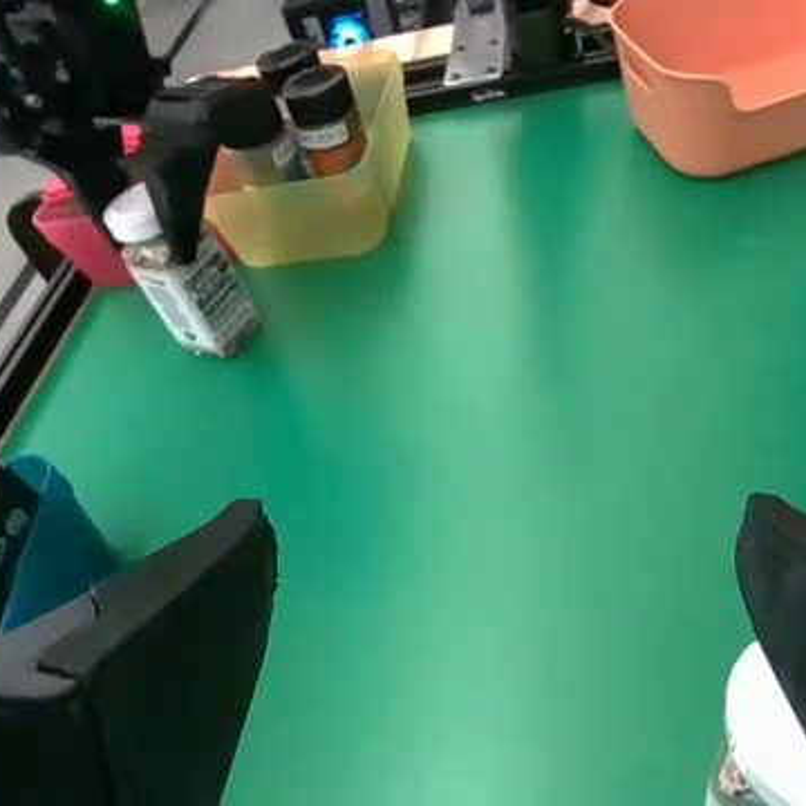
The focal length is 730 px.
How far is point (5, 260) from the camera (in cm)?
239.6
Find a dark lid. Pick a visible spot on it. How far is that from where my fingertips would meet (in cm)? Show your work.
Where the fingertips would meet: pixel (506, 537), depth ≈ 11.0 cm
Dark lid: pixel (321, 88), depth ≈ 45.7 cm
Forward = object depth - fingertip depth = 45.7 - 11.0 = 34.7 cm
Right of the fingertips ≈ -8.5 cm
Down from the fingertips ≈ -22.2 cm
Total distance = sqrt(forward^2 + right^2 + down^2) = sqrt(34.7^2 + (-8.5)^2 + (-22.2)^2) = 42.1 cm
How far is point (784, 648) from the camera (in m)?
0.093
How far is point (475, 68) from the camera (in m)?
0.611
